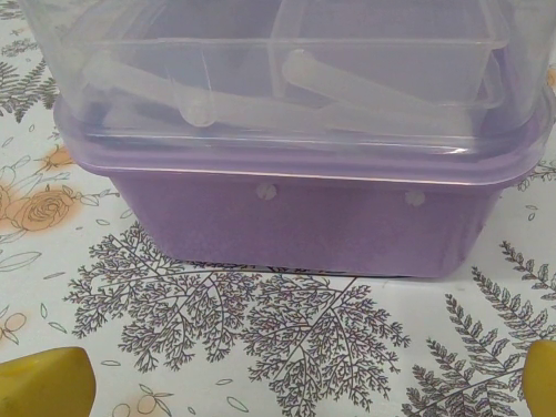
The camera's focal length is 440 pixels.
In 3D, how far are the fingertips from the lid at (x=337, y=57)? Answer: The fingertips are 7.4 cm from the lid at (x=337, y=57).
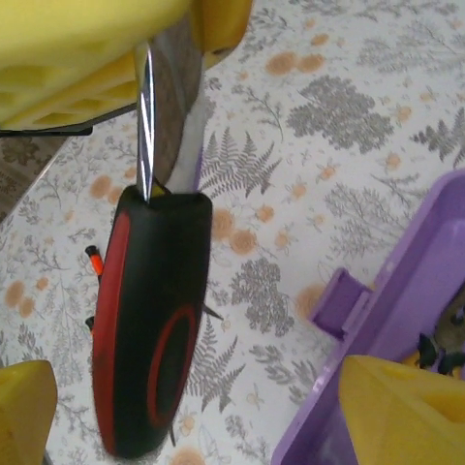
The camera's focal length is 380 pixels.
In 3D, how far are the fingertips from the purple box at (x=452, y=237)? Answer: The fingertips are 31.7 cm from the purple box at (x=452, y=237).
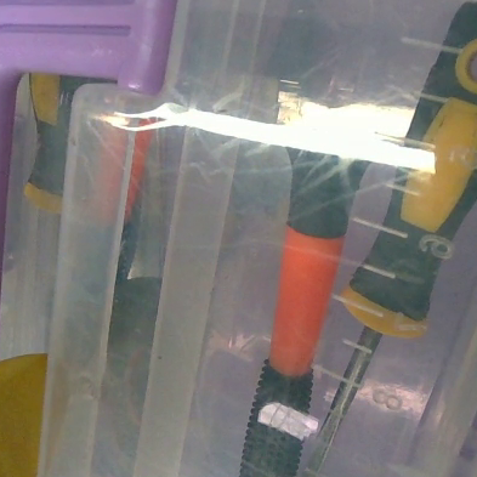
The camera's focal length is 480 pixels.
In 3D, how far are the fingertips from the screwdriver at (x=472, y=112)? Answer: The fingertips are 5.9 cm from the screwdriver at (x=472, y=112).
